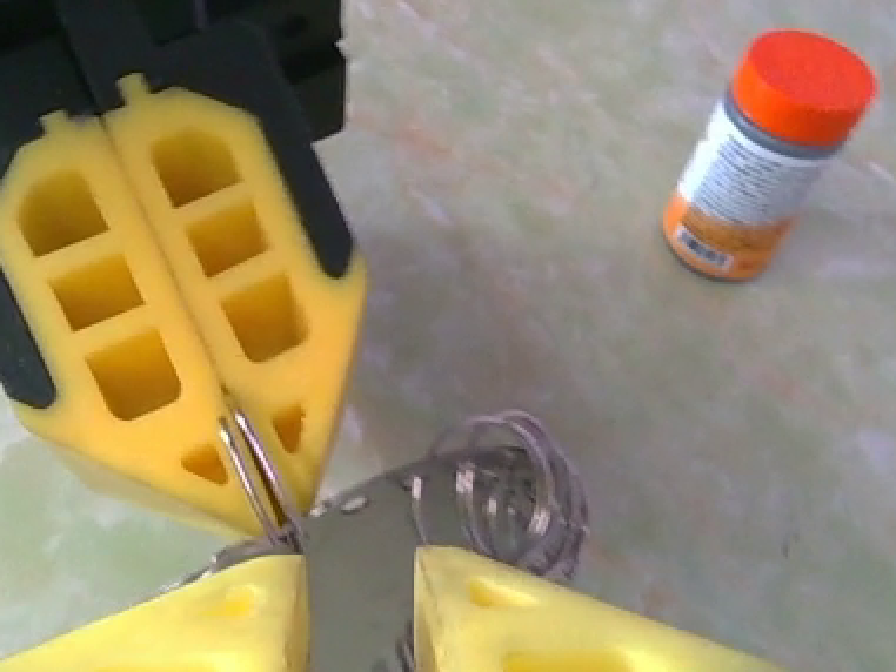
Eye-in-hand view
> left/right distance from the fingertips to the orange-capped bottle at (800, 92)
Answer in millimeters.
Right: 174 millimeters.
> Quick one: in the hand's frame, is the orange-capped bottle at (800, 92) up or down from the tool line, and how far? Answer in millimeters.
Down: 25 millimeters.
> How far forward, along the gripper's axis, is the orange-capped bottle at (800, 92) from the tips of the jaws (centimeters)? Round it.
27 centimeters.
